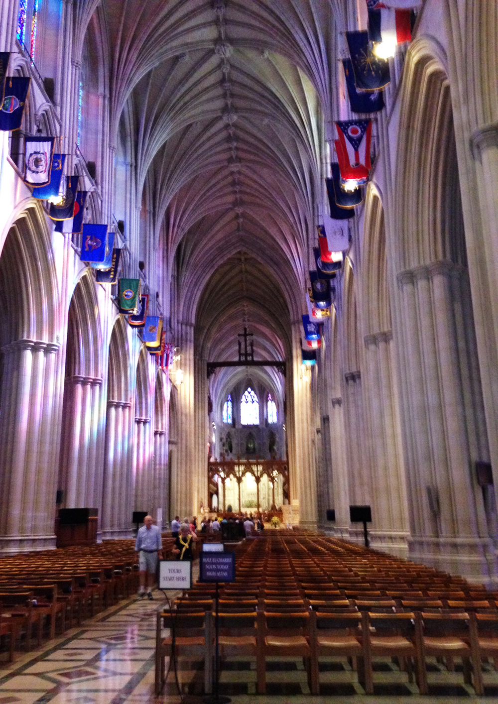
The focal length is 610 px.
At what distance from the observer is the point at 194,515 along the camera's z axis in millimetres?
41344

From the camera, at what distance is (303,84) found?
88.7 ft

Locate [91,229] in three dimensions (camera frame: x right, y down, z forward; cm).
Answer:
(-459, -357, 1784)

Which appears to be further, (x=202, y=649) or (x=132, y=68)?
(x=132, y=68)

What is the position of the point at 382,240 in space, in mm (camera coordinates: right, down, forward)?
(3512, -2923, 16094)

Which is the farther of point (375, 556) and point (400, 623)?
point (375, 556)

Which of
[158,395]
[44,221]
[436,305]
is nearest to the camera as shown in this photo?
[436,305]

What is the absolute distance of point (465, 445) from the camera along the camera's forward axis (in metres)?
11.0

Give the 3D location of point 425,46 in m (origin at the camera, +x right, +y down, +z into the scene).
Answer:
(2.94, -5.11, 10.24)

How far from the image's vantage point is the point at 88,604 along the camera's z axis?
1095 centimetres

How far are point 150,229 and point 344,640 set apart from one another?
93.2 ft

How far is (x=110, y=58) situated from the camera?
908 inches

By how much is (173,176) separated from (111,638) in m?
27.9

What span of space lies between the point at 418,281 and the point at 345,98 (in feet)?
31.8

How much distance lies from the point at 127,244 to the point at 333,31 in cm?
1147

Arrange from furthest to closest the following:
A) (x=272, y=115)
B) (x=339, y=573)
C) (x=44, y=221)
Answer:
1. (x=272, y=115)
2. (x=44, y=221)
3. (x=339, y=573)

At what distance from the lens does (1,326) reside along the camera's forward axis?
17.1 meters

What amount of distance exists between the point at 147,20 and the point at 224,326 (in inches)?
1416

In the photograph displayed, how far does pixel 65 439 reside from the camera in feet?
69.3

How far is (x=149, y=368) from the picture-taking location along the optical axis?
3061cm

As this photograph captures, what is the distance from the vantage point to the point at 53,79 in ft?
55.9

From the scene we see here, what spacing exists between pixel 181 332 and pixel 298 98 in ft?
60.7

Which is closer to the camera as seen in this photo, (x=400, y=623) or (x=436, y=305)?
(x=400, y=623)
